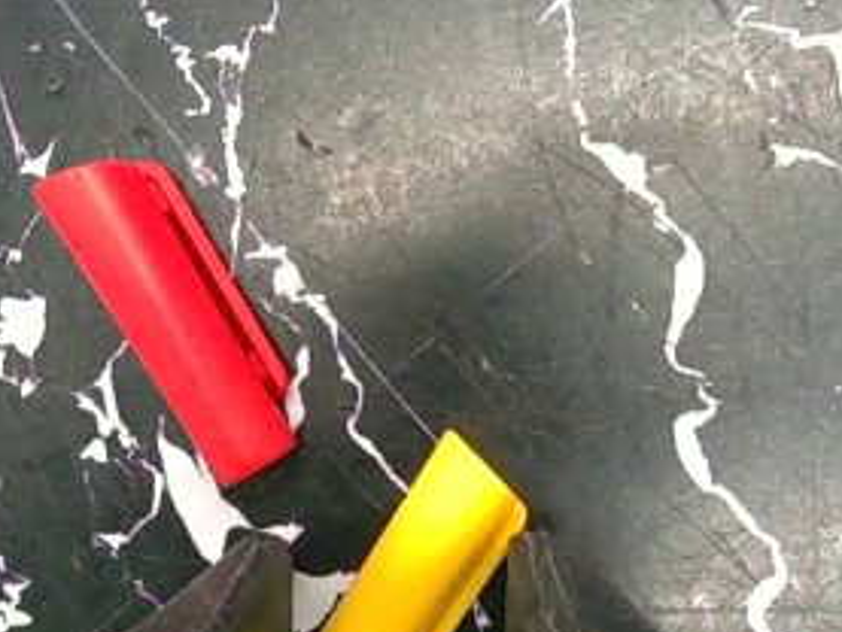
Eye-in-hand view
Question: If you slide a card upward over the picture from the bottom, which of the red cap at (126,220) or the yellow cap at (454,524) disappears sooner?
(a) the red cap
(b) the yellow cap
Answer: b

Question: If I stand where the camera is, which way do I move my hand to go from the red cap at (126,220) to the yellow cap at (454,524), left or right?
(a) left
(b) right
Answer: b

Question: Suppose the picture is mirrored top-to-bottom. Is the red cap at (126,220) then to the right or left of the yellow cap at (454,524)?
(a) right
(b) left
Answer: b

